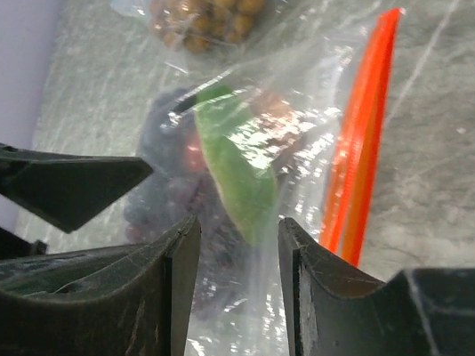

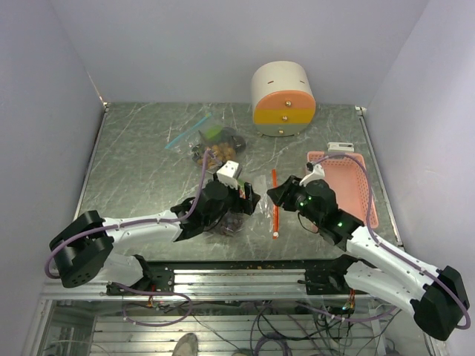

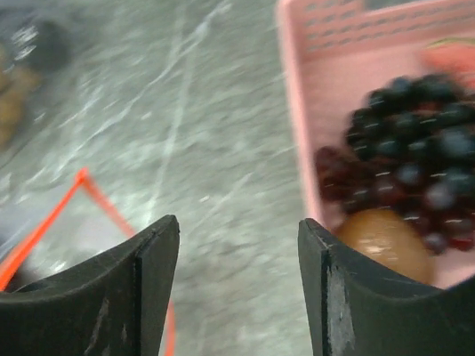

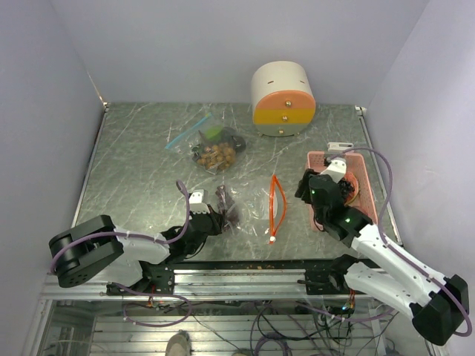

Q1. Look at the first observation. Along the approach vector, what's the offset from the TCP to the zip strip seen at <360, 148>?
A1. 5 centimetres

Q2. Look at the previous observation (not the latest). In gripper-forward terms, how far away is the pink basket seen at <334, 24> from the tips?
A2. 20 centimetres

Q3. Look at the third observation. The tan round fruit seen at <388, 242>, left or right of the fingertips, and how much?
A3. Right 9 centimetres

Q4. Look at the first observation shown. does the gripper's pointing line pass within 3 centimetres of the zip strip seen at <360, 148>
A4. No

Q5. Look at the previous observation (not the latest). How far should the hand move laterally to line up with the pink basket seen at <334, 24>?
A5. Right 7 centimetres

